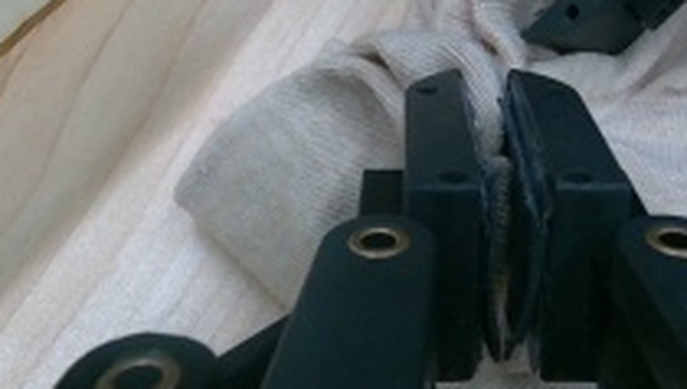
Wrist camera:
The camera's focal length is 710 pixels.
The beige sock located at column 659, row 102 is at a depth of 130 mm.
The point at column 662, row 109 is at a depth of 130 mm.
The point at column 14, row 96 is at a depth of 158 mm.
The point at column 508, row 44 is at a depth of 131 mm.
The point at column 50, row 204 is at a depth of 147 mm.
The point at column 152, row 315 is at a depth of 136 mm.
